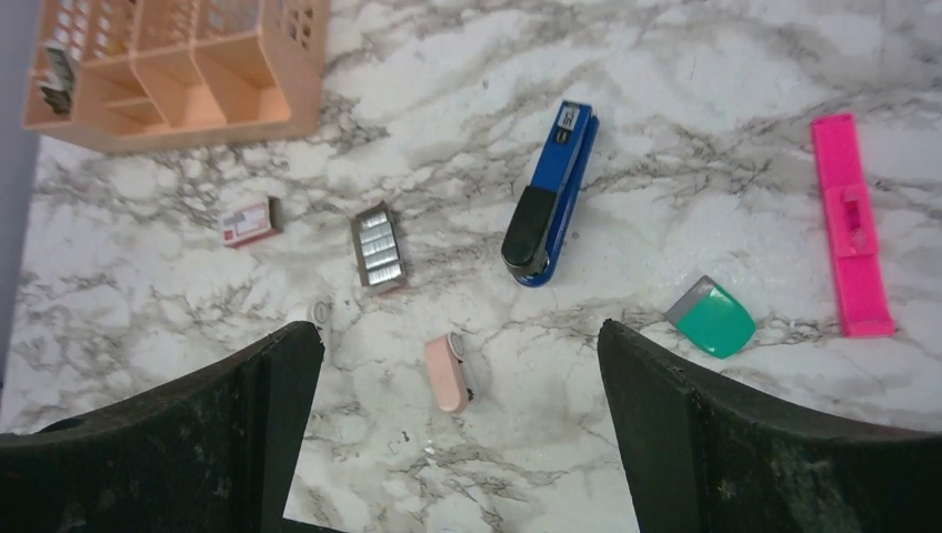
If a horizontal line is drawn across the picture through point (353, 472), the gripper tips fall above it.
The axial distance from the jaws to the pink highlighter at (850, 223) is 15.1 cm.
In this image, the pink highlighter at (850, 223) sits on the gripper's right.
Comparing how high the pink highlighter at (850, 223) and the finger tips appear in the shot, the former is higher.
